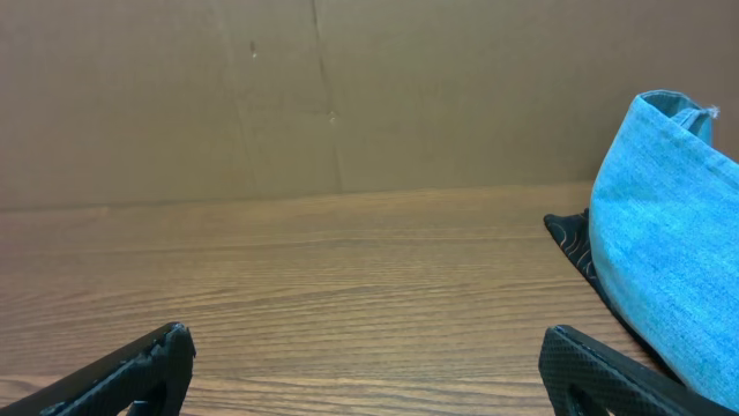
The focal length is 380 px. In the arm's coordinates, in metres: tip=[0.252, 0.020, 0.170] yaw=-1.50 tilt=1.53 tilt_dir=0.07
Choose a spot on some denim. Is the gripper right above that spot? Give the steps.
Denim: pixel (663, 227)
Where the gripper would land: below the picture
Error right in the picture ≈ 0.251 m
Error up in the picture ≈ 0.217 m
Picture right, in the arm's axes = (cos(yaw), sin(yaw)) = (cos(-1.50), sin(-1.50)) = (0.071, -0.997)
Picture up, in the arm's axes = (-sin(yaw), cos(yaw)) = (0.997, 0.071)
Move = error right * picture right + error up * picture up = 0.251 * (0.071, -0.997) + 0.217 * (0.997, 0.071) = (0.234, -0.235) m
Goal = tip + move = (0.252, 0.020) + (0.234, -0.235) = (0.486, -0.215) m
Length of the move = sqrt(0.234^2 + (-0.235)^2) = 0.332 m
Lined up (within 0.02 m)? 0.332 >= 0.02, so no
